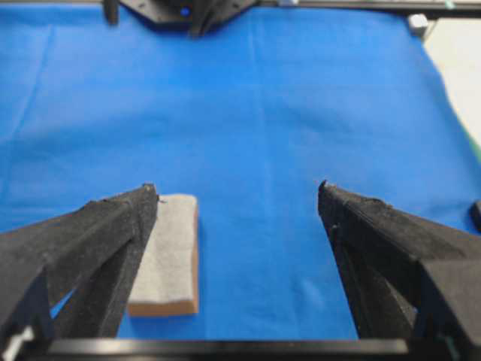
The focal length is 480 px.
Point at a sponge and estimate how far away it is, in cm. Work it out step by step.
Position in the image: (166, 285)
Edges: (163, 195), (163, 315)
Apparent size = 315 - 195 = 120 px
Actual size ~ 10.3 cm
Depth = focal length * actual size / apparent size = 480 * 10.3 / 120 = 41.2 cm
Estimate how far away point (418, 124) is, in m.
0.54
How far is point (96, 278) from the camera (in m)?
0.14
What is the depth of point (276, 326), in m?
0.39
